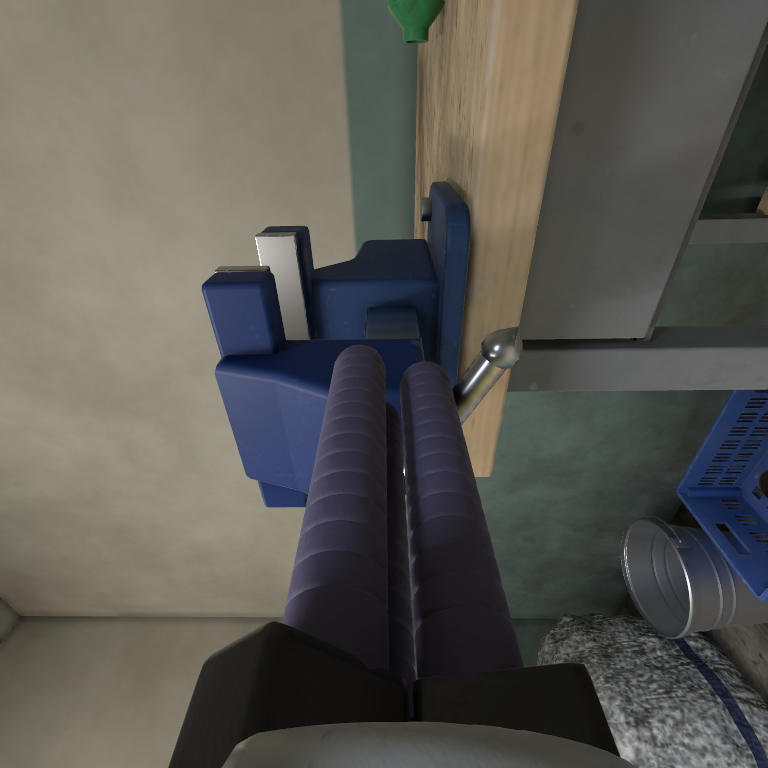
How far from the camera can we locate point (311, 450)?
7.18 inches

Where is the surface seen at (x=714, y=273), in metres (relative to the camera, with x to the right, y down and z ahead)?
(0.718, -0.240, 0.858)

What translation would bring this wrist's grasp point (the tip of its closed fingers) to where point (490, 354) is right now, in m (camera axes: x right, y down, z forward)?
(0.031, -0.008, -0.022)

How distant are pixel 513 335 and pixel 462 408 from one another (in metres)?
0.03

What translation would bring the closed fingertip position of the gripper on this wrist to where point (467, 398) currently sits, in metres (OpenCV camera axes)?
(0.026, 0.006, -0.014)

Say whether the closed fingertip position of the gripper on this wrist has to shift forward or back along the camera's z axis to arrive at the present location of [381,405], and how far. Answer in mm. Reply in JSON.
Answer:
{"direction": "back", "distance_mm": 35}

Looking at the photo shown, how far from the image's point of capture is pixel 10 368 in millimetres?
1024

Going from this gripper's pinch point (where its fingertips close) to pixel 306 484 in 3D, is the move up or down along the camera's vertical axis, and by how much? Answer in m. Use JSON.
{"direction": "down", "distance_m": 0.052}

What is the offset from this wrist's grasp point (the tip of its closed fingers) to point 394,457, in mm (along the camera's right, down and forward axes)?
(2, 23, -24)

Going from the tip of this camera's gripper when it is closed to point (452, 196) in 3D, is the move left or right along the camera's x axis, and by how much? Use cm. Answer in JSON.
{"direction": "right", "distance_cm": 4.2}

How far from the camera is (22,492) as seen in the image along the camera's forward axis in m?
1.30

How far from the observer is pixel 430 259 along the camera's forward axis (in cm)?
29.2

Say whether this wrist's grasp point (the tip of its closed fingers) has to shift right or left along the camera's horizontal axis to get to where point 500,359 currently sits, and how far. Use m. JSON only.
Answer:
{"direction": "right", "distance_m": 0.034}

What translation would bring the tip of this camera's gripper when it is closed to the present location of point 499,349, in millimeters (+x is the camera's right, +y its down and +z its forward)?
(33, -9, -24)

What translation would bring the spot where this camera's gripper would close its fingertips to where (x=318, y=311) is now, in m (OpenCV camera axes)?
(-0.045, -0.048, 0.125)

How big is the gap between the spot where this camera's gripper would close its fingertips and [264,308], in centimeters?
6.7

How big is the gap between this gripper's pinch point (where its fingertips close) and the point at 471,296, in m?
0.13

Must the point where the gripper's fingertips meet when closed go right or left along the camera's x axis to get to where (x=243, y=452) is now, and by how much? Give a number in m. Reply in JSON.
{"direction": "left", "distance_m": 0.074}
